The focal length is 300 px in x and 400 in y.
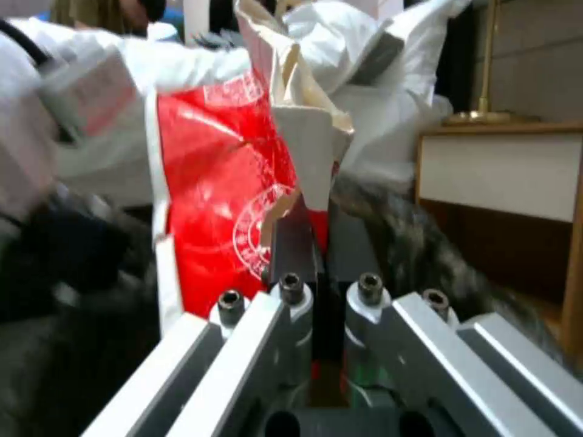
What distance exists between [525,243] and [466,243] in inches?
7.20

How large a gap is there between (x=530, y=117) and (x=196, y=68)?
922 millimetres

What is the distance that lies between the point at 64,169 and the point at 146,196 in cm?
12.5

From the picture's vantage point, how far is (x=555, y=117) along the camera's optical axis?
2.862 feet

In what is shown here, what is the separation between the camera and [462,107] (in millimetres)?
1063

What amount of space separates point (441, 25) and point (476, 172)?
1.564 feet

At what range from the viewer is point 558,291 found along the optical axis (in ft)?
2.800

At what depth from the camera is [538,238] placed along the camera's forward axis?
901 mm

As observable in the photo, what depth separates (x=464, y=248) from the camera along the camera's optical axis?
1.077 meters

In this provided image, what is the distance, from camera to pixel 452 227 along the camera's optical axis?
1069 millimetres

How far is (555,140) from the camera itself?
24.94 inches

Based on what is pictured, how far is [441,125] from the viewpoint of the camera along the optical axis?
911 millimetres

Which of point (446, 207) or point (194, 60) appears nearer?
point (194, 60)

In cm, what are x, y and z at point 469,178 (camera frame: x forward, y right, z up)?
(78.6, 46.9, 8.0)

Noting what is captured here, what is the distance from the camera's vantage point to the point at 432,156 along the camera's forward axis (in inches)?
34.13

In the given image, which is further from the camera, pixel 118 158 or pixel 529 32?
pixel 529 32

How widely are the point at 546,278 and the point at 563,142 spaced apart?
0.407m

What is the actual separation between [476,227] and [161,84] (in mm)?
1058

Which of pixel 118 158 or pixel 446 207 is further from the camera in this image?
pixel 446 207

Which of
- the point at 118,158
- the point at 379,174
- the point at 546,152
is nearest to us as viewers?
the point at 118,158

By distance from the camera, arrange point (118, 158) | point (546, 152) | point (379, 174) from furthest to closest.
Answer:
point (379, 174) → point (546, 152) → point (118, 158)

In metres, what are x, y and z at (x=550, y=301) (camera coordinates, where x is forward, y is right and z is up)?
(0.839, 0.736, -0.179)

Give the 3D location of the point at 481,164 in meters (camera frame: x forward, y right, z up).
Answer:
(0.757, 0.485, 0.105)
